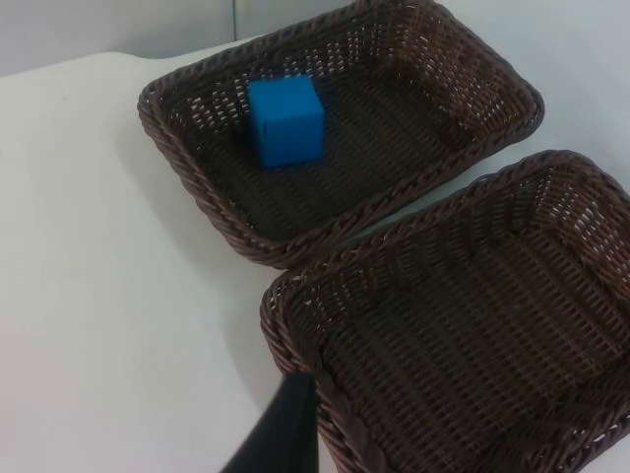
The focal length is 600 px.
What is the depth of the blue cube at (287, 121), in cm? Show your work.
True span: about 6.9 cm
Edge pixels: (282, 77), (293, 164)
Span in the image = sqrt((293 - 282)^2 + (164 - 77)^2) = 88 px
Depth = focal length * true span / span in the image = 600 * 6.9 / 88 = 47.0 cm
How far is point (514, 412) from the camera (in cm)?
42.1
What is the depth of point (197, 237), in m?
0.483
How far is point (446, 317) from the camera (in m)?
0.452
